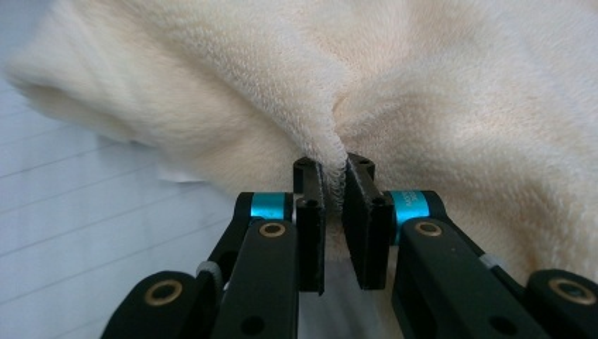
[request] Looking at this photo, what's the depth of the surface at column 402, row 188? A rough figure will do.
[reply] roughly 12 centimetres
[request] How far does the towel at column 395, row 92 lie from the point of view of this shot? A rough figure will do.
[reply] roughly 13 centimetres
[request] For the log: distance between the surface at column 509, row 64 and the towel at column 395, row 92? A rough figure will do.
[reply] roughly 8 centimetres
[request] Give the depth of the surface at column 439, row 132 relative to the camera. A rough figure will do.
[reply] roughly 11 centimetres
